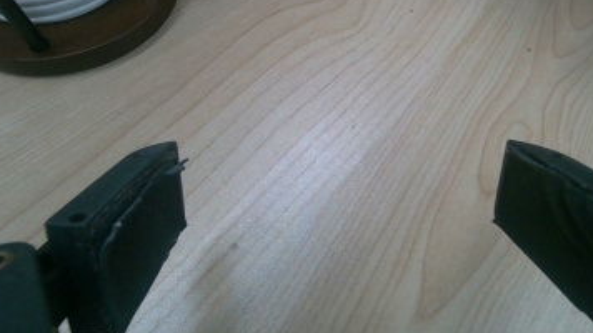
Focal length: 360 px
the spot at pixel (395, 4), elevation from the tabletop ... 0.0 inches.
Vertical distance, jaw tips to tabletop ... 1.3 inches.
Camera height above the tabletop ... 5.2 inches.
